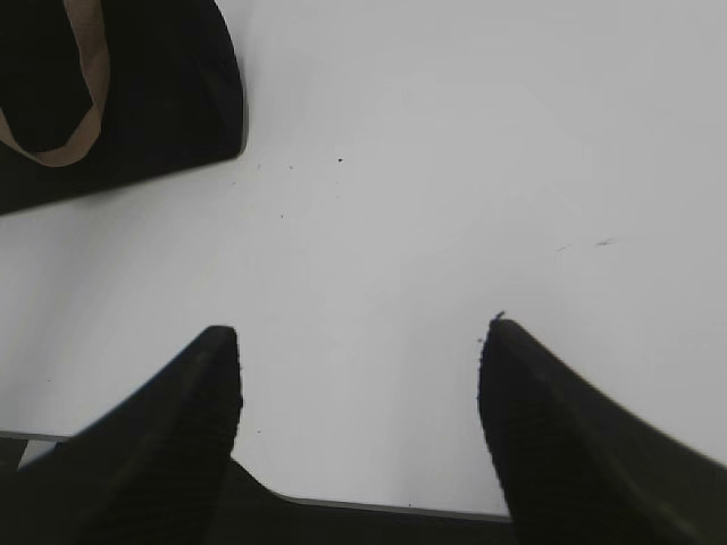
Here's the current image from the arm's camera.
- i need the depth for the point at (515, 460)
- 101 millimeters.
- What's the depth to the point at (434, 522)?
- 298 millimeters.
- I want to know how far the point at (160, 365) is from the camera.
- 375 millimeters.
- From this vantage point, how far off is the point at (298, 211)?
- 428 millimeters.
